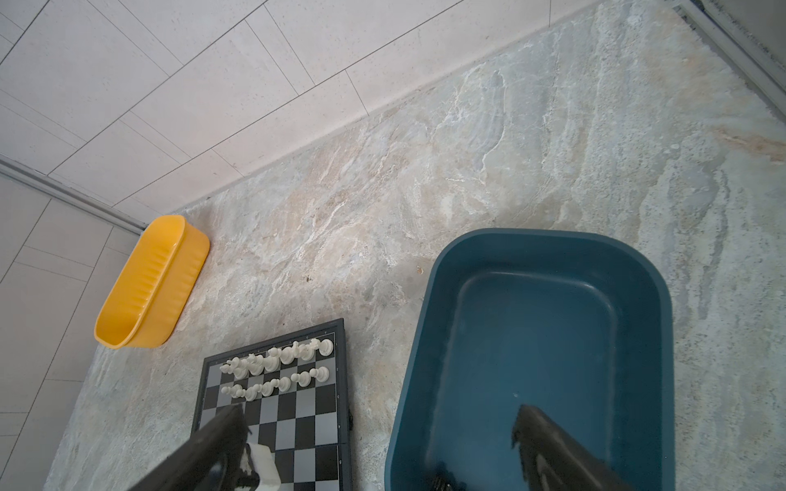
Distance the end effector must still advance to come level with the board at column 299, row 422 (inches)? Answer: ~5.7 inches
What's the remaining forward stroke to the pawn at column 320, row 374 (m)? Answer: ~0.171 metres
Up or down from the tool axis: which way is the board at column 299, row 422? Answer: Down
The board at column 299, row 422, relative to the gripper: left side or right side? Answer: Left
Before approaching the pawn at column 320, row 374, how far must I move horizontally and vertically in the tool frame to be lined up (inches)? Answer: Left: 2.5 inches, down: 6.4 inches
